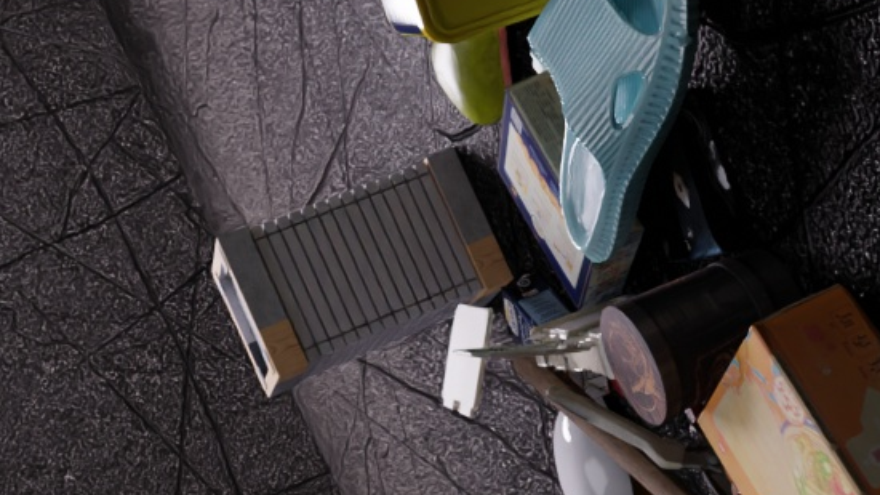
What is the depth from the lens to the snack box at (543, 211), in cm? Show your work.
Opposite edges: (506, 92), (622, 292)
Physical size across the line of sight ~ 17.6 cm
Size in the image = sqrt((622 - 506)**2 + (292 - 92)**2) = 231 px
Focal length ~ 1470 px
Depth = focal length * physical size / size in the image = 1470 * 17.6 / 231 = 112.0 cm
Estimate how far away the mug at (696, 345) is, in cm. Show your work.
Opposite edges: (609, 374), (803, 292)
Physical size across the line of sight ~ 13.5 cm
Size in the image = sqrt((803 - 609)**2 + (374 - 292)**2) = 211 px
Depth = focal length * physical size / size in the image = 1470 * 13.5 / 211 = 94.1 cm
